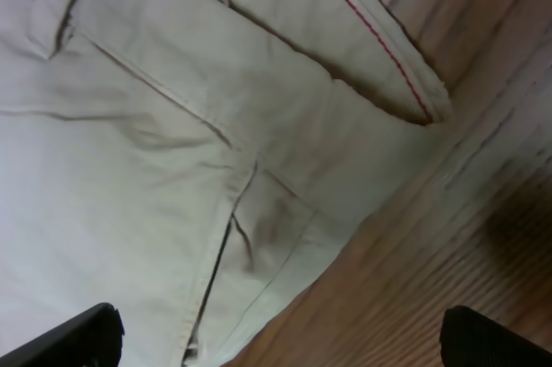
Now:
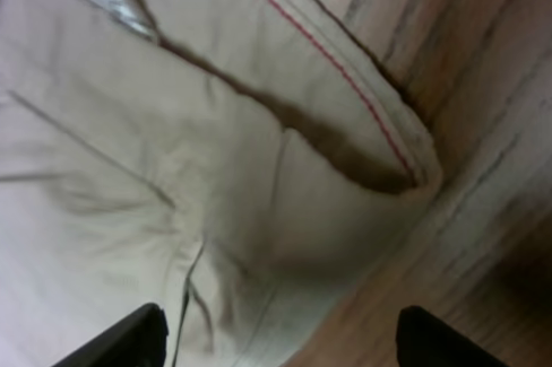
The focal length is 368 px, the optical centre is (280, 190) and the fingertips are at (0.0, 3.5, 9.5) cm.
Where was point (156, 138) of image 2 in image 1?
[220, 85]
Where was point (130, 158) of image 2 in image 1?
[195, 103]
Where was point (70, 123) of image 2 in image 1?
[144, 71]
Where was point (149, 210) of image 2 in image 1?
[207, 147]
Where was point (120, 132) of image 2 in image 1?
[188, 80]
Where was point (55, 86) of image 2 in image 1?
[135, 39]
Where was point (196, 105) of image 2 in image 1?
[257, 58]
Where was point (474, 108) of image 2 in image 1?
[482, 87]
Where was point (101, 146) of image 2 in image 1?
[170, 91]
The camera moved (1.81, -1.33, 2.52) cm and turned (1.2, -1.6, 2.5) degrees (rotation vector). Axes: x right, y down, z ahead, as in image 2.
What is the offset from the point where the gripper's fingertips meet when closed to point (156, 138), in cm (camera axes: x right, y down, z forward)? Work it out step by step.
Same point in image 1: (220, 85)
Lens distortion: small
With the camera's turn undone = (220, 85) rotated by (-1.2, 1.6, -2.5) degrees = (227, 96)
Shift in x = 227 - 156 = 71 px
Pixels from centre = 227 - 280 = -53 px
Depth = (focal length · move right - pixels from centre · move ahead) / shift = (368 · 1.81 - (-53) · 2.52) / 71 = (666.08 - (-133.56)) / 71 = 799.64 / 71 = 11.3 cm
Right of the camera = (x - centre x) · depth / focal length = (156 - 280) · 11.3 / 368 = -3.8 cm
Down from the camera = (y - centre y) · depth / focal length = (138 - 190) · 11.3 / 368 = -1.6 cm
Offset = (right, down, depth) - fingertips = (-3.8, -1.6, 11.3) - (0.0, 3.5, 9.5) = (-3.8, -5.1, 1.8) cm
Between the fingers? no
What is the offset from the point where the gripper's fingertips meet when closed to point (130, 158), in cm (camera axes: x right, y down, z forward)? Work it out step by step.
Same point in image 1: (195, 103)
Lens distortion: small
With the camera's turn undone = (195, 103) rotated by (-1.2, 1.6, -2.5) degrees = (203, 115)
Shift in x = 203 - 130 = 73 px
Pixels from centre = 203 - 280 = -77 px
Depth = (focal length · move right - pixels from centre · move ahead) / shift = (368 · 1.81 - (-77) · 2.52) / 73 = (666.08 - (-194.04)) / 73 = 860.12 / 73 = 11.8 cm
Right of the camera = (x - centre x) · depth / focal length = (130 - 280) · 11.8 / 368 = -4.8 cm
Down from the camera = (y - centre y) · depth / focal length = (158 - 190) · 11.8 / 368 = -1.0 cm
Offset = (right, down, depth) - fingertips = (-4.8, -1.0, 11.8) - (0.0, 3.5, 9.5) = (-4.8, -4.5, 2.3) cm
Between the fingers? no
